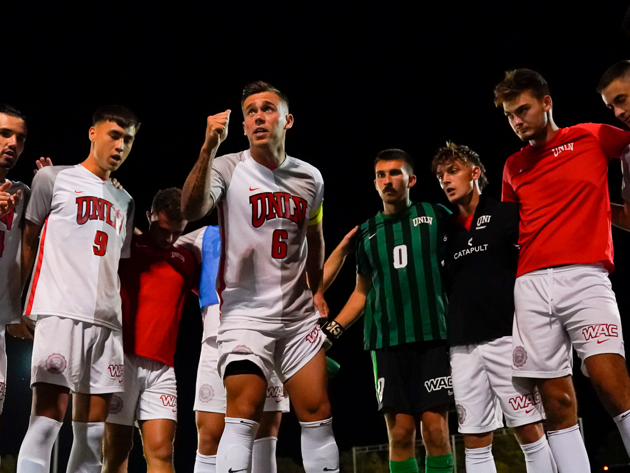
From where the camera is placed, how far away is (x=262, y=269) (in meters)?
4.72

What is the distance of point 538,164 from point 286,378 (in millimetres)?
2431

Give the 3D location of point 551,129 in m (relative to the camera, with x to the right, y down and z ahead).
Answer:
(1.75, -0.78, 5.67)

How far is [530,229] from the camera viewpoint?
17.4ft

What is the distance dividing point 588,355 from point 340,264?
2.67 meters

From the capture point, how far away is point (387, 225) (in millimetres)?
7113

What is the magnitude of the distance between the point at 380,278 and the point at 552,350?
228cm

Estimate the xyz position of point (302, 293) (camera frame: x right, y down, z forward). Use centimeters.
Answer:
(-9, 37, 481)

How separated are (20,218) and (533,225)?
13.1 ft

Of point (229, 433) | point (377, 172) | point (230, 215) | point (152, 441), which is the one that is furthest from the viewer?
point (377, 172)

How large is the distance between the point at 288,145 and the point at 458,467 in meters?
26.8

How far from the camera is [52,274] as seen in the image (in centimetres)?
539

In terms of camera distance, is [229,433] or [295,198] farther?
[295,198]

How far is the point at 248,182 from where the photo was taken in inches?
194

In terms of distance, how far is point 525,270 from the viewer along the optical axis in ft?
17.1

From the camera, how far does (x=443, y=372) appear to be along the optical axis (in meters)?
6.63

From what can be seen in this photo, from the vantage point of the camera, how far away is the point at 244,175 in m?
4.93

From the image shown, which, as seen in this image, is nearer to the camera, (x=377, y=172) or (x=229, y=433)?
(x=229, y=433)

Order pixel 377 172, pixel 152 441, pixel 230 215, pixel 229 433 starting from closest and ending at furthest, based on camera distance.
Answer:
pixel 229 433 < pixel 230 215 < pixel 152 441 < pixel 377 172

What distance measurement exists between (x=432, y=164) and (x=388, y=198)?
0.57 m

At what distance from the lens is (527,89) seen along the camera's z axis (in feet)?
18.4

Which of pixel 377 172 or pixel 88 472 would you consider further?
pixel 377 172

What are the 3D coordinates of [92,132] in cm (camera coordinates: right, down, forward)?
(-185, -87, 615)
